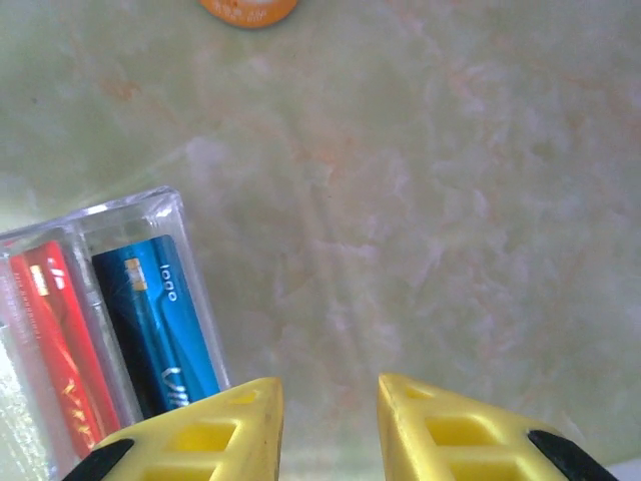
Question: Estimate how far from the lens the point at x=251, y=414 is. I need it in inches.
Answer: 2.8 inches

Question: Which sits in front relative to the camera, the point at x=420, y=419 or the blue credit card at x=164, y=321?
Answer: the point at x=420, y=419

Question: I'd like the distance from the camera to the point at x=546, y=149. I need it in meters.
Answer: 0.201 meters

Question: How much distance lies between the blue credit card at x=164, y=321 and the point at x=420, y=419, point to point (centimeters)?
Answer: 8.6 centimeters

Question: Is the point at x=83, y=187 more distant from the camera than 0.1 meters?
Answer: yes

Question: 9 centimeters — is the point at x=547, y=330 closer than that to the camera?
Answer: no

